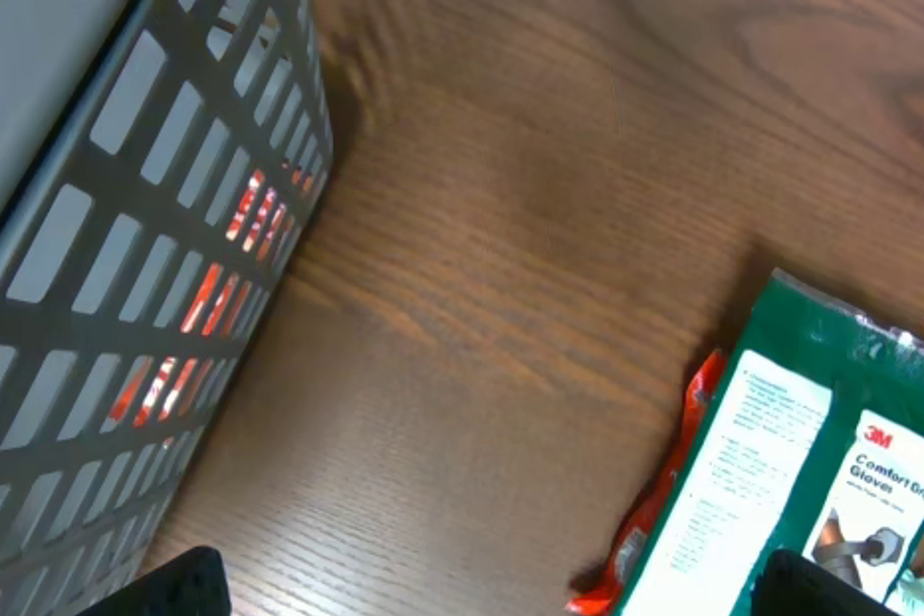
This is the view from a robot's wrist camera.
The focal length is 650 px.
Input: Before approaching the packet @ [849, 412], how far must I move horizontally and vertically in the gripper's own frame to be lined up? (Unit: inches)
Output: 7.4 inches to the right and 3.9 inches down.
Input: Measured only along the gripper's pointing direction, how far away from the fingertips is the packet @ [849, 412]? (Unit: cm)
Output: About 21.3 centimetres.
